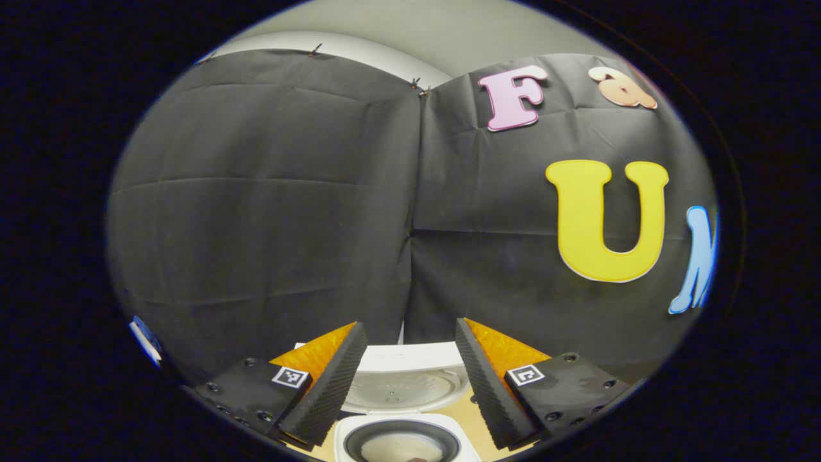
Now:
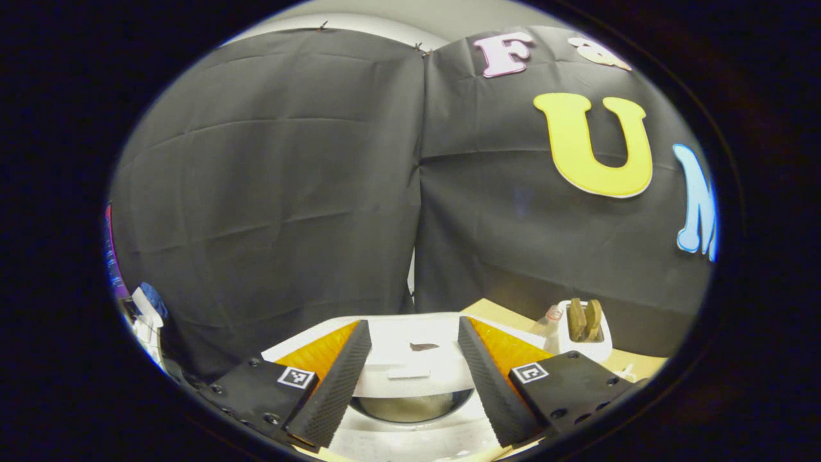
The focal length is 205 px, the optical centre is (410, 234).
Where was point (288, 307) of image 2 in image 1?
hidden
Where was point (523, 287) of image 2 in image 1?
hidden
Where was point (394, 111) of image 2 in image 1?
[387, 171]
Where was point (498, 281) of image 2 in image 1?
hidden
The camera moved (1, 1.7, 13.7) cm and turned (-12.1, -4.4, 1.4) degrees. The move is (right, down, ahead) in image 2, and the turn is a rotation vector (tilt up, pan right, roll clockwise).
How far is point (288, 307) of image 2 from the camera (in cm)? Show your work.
Same point in image 1: hidden, so can't triangulate
Depth ≈ 52.2 cm
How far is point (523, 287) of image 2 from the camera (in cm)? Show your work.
Same point in image 1: hidden, so can't triangulate
Depth ≈ 46.3 cm
